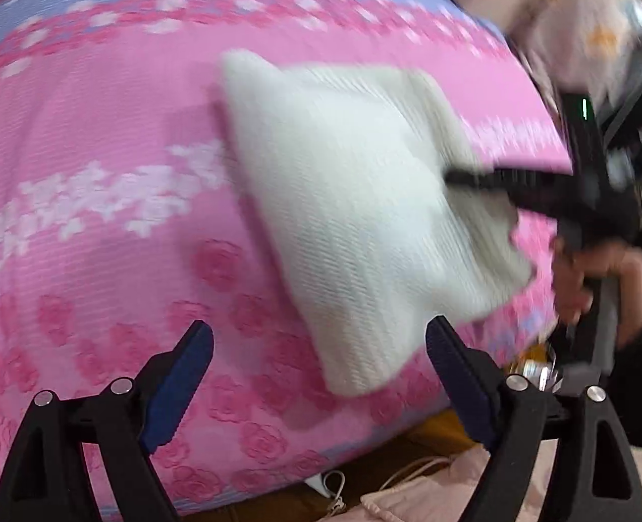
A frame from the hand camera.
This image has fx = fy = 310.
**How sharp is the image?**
Somewhat soft and slightly blurry

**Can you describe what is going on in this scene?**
A folded white knitted item lies on a pink cloth with a flower pattern. Black gripper jaws reach in from the bottom of the view, and a hand on the right holds another black gripper device against the knitted item.

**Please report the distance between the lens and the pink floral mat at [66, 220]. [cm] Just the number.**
17.5

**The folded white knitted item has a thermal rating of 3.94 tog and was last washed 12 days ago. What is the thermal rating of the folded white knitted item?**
Its thermal rating is 3.94 tog.

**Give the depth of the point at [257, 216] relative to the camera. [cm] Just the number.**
23.3

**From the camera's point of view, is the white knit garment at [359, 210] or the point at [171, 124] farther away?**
point at [171, 124]

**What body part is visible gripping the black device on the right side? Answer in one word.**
Hand

